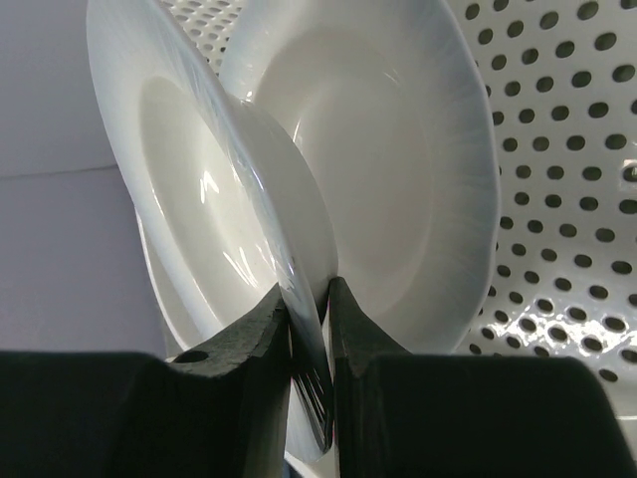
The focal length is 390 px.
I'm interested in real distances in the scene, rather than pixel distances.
> Calculate the distance from pixel 149,119 to pixel 174,191.
Approx. 4.6 centimeters.
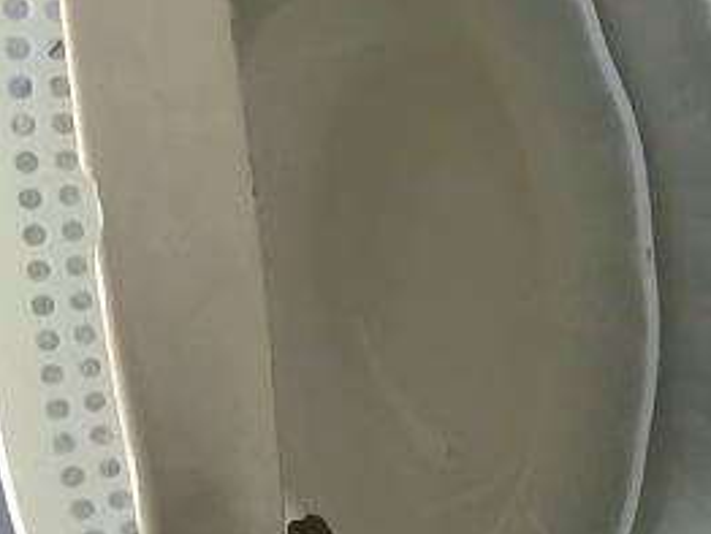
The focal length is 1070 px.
> Calculate the distance from pixel 525,23 to pixel 147,207.
Approx. 9.0 centimeters.
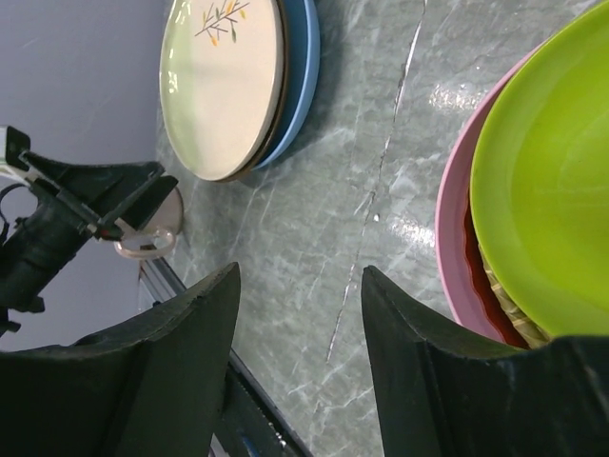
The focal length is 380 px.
> Calculate the distance from pixel 561,262 to pixel 19,272.
Approx. 44.4 centimeters.
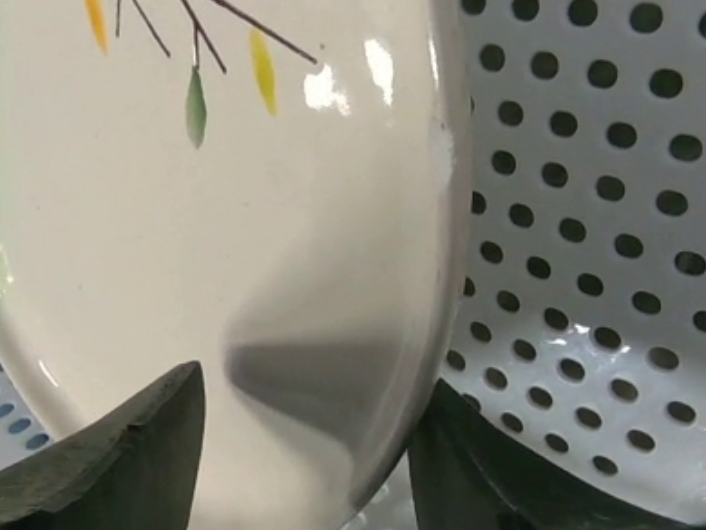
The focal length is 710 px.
> Calculate the distance from pixel 82,0 to pixel 551,480.
Approx. 13.6 centimeters.
